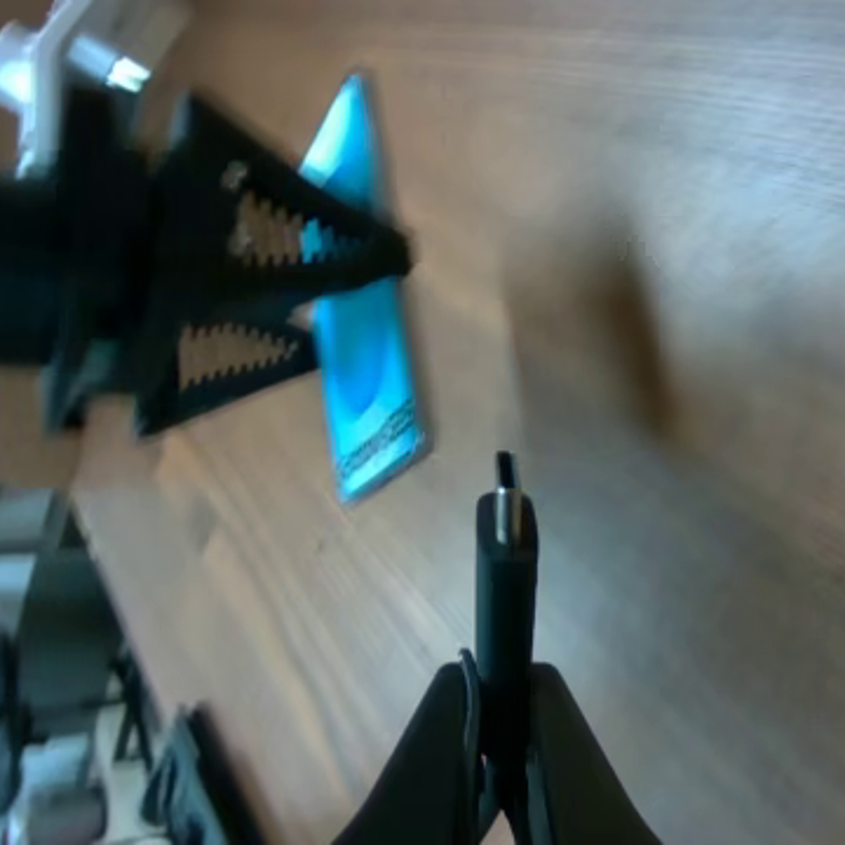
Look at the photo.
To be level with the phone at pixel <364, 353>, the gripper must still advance 17.2 cm.
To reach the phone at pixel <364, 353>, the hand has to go left.
